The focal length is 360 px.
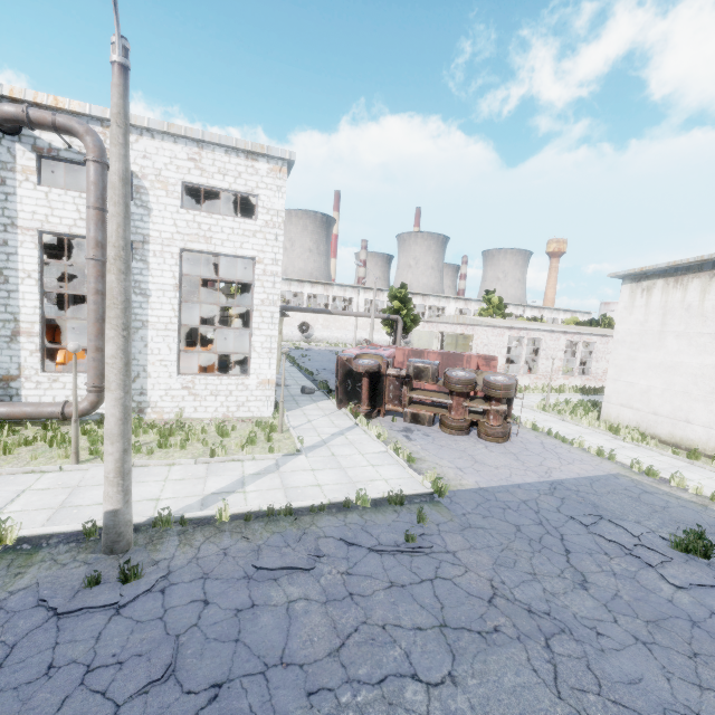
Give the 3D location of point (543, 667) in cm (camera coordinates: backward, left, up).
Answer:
(-513, -267, -445)

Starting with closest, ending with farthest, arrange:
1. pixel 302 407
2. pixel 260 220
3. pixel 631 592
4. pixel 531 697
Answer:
1. pixel 531 697
2. pixel 631 592
3. pixel 260 220
4. pixel 302 407

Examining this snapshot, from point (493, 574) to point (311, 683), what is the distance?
399 cm

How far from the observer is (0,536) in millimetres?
6656

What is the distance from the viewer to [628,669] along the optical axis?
5.20 metres

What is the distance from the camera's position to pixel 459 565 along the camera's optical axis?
282 inches

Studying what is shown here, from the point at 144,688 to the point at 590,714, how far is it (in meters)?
5.61

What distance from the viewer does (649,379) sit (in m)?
17.4

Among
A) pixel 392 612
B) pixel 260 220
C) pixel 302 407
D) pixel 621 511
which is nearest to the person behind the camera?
pixel 392 612

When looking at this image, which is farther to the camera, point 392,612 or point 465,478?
point 465,478

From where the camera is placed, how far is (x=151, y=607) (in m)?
5.61

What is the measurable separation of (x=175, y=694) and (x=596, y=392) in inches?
1330

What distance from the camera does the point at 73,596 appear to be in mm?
5699

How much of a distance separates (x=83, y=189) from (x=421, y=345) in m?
29.7

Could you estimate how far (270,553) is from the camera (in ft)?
23.0

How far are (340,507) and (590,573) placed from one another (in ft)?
17.9

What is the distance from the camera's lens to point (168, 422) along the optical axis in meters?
14.2

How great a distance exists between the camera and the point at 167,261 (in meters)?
14.0

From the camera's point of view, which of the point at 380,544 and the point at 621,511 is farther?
the point at 621,511

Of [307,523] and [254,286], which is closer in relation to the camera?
[307,523]

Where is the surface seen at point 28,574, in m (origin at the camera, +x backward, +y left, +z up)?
(-6.05, 5.57, -3.68)

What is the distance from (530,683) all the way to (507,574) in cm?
221

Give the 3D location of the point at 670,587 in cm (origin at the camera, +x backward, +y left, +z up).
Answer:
(-703, -616, -452)
